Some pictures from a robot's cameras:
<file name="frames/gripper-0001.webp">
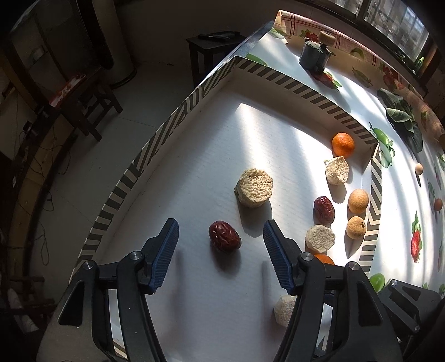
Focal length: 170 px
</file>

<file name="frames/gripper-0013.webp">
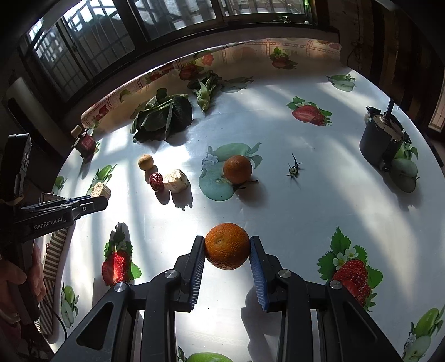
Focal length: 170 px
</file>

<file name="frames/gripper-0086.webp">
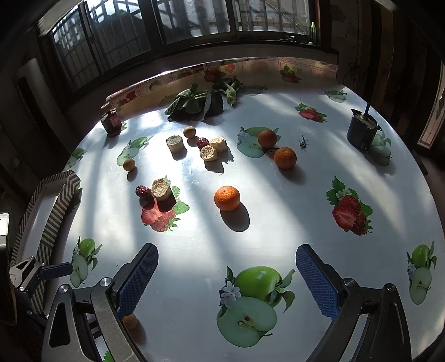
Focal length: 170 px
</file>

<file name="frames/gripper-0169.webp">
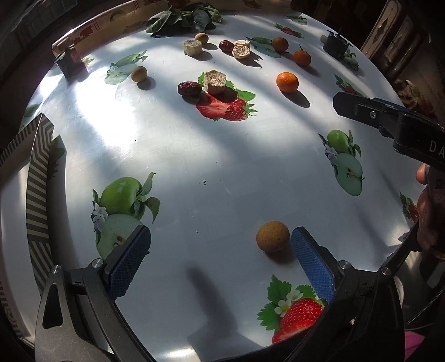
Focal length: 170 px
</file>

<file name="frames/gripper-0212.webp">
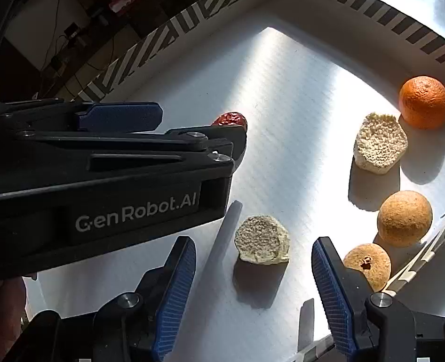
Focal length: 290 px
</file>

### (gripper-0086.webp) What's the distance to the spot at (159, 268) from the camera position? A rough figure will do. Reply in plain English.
18 cm from the camera.

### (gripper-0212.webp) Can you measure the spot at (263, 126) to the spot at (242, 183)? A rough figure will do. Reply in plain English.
It comes to 4 cm.

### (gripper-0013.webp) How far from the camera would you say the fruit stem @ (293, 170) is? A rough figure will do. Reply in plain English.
That's 19 cm.

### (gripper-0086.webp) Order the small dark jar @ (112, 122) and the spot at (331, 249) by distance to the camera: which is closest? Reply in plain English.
The spot at (331, 249), it seems.

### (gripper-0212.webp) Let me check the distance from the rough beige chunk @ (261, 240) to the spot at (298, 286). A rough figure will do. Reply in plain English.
Straight line: 3 cm.

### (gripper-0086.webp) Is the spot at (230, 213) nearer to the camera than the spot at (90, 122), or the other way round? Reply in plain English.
Pretty sure it's the spot at (230, 213).

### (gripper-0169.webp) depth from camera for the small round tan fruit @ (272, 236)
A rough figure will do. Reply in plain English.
Looks like 13 cm.

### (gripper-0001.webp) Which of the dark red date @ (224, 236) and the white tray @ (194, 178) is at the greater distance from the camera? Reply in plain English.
the white tray

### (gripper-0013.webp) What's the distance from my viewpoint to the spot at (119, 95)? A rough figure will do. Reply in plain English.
37 cm from the camera.

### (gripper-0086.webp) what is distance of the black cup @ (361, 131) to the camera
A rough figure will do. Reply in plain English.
Around 22 cm.

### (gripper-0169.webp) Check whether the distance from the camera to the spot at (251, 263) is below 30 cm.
yes

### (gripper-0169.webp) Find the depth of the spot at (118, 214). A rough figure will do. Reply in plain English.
Estimated at 14 cm.

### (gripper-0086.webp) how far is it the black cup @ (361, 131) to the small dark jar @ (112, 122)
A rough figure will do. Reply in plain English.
Close to 62 cm.

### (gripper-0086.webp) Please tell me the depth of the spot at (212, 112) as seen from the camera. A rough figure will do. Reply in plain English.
Depth: 35 cm.

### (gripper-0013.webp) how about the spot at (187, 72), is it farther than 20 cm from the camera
yes

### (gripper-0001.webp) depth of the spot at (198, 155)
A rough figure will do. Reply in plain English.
Depth: 16 cm.

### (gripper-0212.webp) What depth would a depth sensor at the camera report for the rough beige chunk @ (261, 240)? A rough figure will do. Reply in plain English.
The depth is 13 cm.

